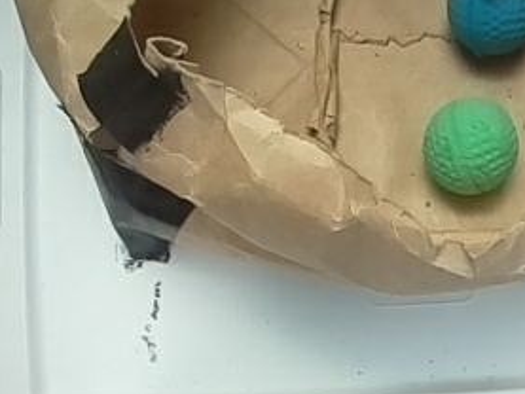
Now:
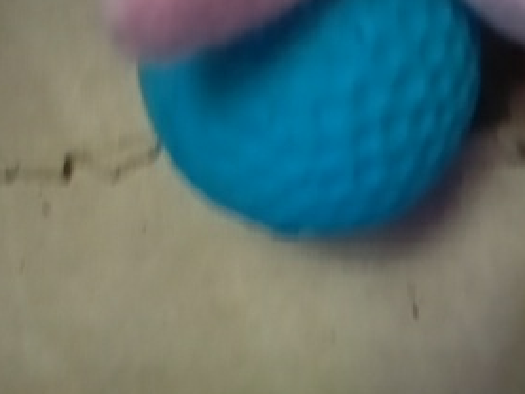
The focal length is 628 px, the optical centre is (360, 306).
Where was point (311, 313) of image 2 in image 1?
[475, 94]
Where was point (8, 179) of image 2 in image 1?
[363, 43]
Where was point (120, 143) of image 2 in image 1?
[407, 35]
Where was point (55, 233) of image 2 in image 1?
[381, 63]
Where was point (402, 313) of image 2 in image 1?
[507, 95]
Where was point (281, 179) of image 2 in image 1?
[499, 21]
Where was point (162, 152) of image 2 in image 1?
[424, 38]
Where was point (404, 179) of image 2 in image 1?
out of view
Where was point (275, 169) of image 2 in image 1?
[499, 18]
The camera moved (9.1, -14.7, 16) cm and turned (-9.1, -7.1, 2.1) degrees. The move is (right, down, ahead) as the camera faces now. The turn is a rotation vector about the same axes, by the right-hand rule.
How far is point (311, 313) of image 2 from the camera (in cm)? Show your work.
Same point in image 1: (475, 94)
Lens distortion: small
Without the rotation = (475, 94) rotated by (9.1, 7.1, -2.1) degrees = (559, -40)
Disparity in y = -40 − 313 = -353 px
Pixels from centre = -40 − 306 = -346 px
Depth = (focal length × move down − pixels from centre × move ahead) / disparity = (628 × (-14.7) − (-346) × 16) / (-353) = (-9231.6 − (-5536)) / (-353) = -3695.6 / (-353) = 10.5 cm
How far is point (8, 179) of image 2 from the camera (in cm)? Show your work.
Same point in image 1: (363, 43)
Lens distortion: too large to triangulate
Depth by eye ≈ 10.5 cm
